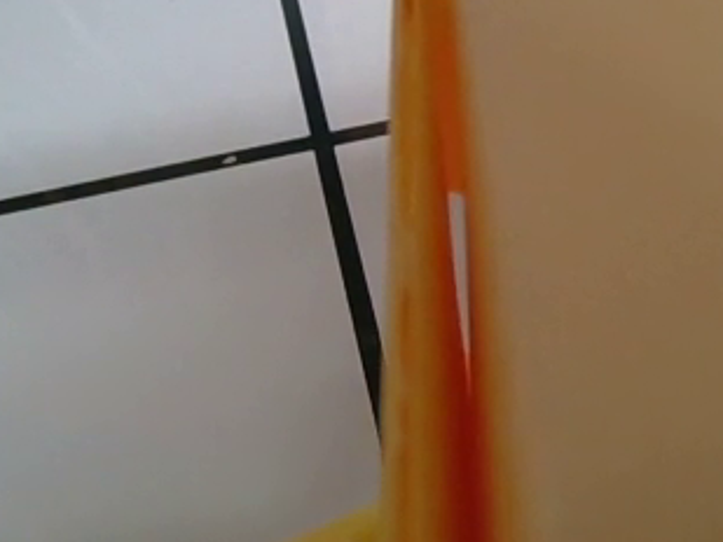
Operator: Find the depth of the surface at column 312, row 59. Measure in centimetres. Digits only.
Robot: 19.8
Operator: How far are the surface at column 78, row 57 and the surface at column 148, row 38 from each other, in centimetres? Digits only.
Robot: 1.5
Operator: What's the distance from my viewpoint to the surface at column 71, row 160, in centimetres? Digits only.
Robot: 18.8
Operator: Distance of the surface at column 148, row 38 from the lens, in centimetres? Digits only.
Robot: 20.7
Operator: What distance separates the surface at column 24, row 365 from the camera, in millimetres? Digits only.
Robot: 161
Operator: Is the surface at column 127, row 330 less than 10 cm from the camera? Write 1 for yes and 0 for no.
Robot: 0
